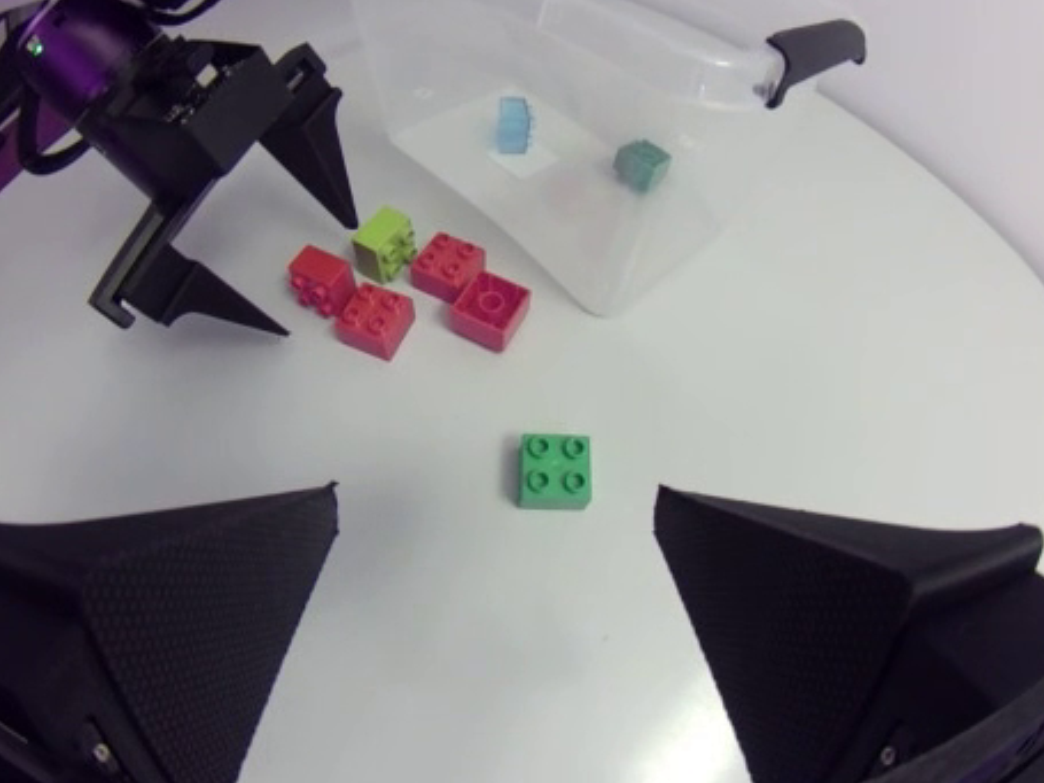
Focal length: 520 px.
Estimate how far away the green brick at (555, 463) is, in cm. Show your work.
Actual size ≈ 3.4 cm
Edge pixels: (555, 435), (555, 508)
Apparent size = 508 − 435 = 73 px
Distance from the camera = focal length × actual size / apparent size = 520 × 3.4 / 73 = 24.2 cm
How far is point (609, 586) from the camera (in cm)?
22.3
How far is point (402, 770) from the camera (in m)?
0.18
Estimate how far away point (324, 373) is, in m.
0.27
